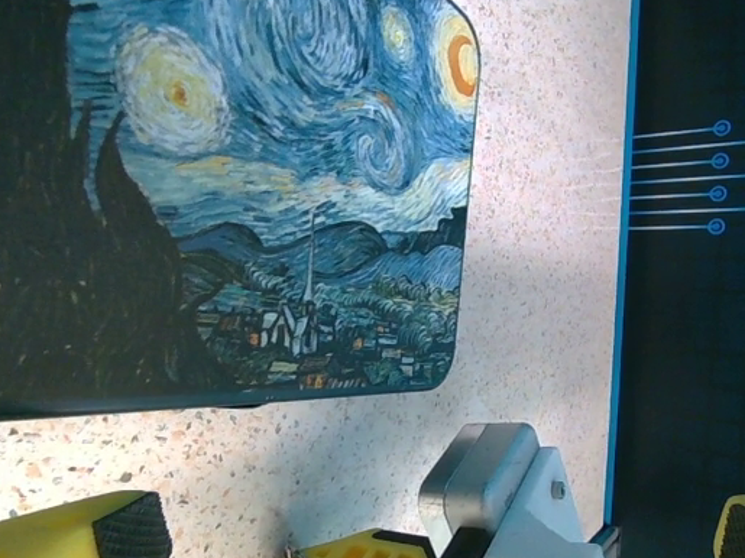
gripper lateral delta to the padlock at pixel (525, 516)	2.4 centimetres right
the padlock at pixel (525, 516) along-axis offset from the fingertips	4.4 centimetres
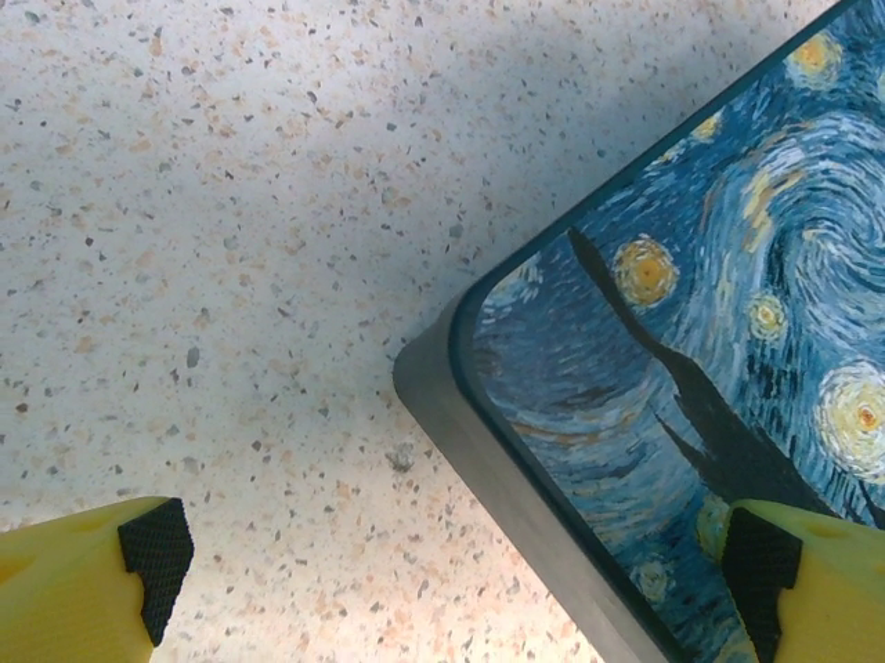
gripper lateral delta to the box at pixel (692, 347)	4.4 centimetres right
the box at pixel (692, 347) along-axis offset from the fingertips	1.9 centimetres
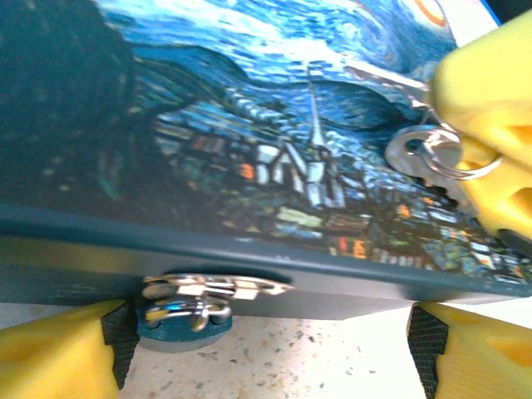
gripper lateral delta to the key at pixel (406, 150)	2.9 centimetres right
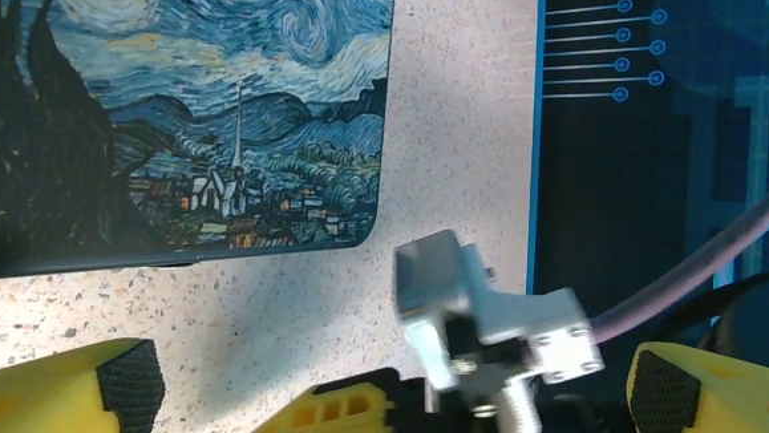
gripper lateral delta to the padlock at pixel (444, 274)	1.7 centimetres right
